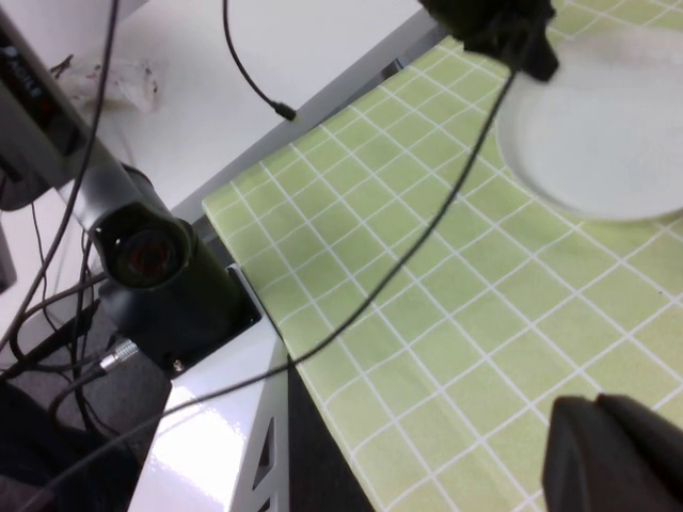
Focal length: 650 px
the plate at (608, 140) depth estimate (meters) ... 0.52
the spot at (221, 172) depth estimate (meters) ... 0.72
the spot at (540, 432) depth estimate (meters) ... 0.40
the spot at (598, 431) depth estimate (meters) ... 0.10
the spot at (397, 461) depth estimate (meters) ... 0.43
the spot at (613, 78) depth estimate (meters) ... 0.56
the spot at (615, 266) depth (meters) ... 0.44
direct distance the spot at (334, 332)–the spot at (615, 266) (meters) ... 0.21
